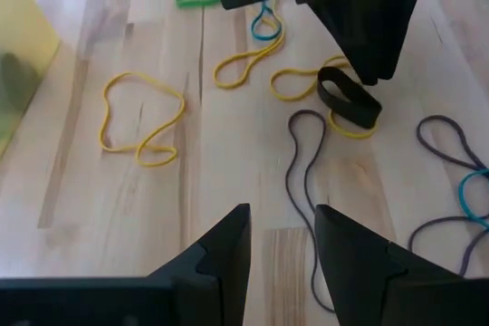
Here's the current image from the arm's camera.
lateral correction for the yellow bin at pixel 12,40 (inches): left: 9
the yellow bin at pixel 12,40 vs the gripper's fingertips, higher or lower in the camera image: higher
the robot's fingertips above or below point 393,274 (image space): above
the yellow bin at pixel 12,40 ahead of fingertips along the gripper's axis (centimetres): 19
